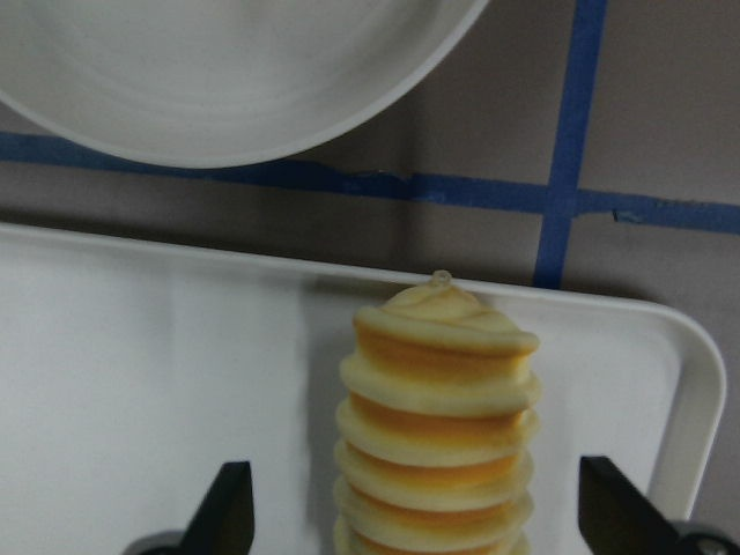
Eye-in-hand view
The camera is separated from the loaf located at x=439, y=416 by 15.4 centimeters.
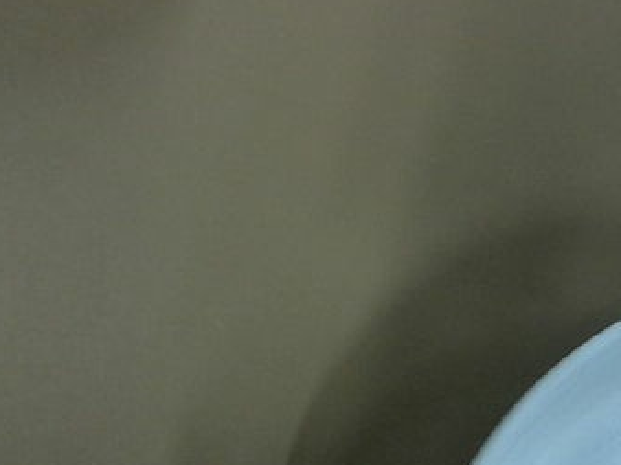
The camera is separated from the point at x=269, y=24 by 24.8 centimeters.
